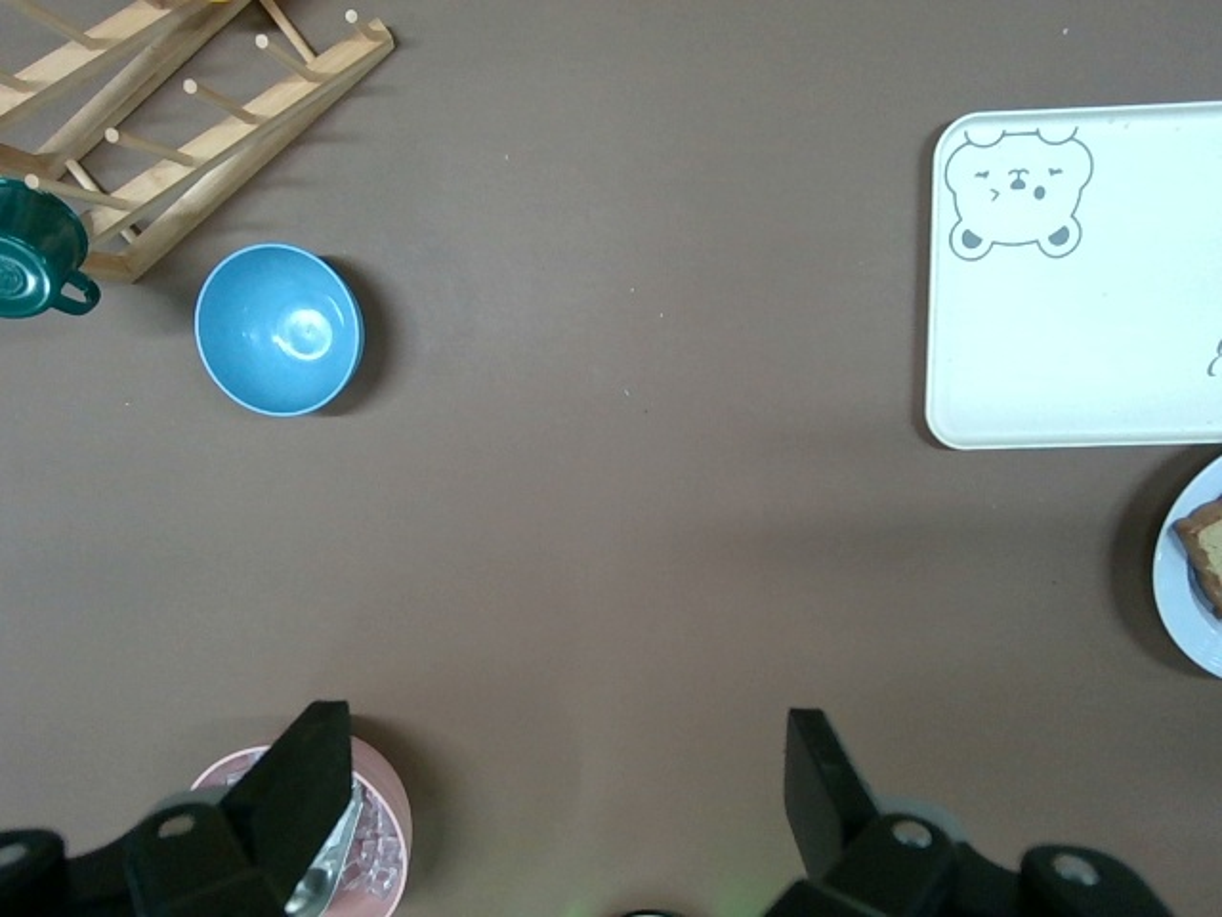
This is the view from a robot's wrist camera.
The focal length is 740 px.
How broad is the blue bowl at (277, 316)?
13.2 centimeters
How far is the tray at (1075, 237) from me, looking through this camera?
59.2 centimeters
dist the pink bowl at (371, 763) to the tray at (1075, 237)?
74.1 centimeters
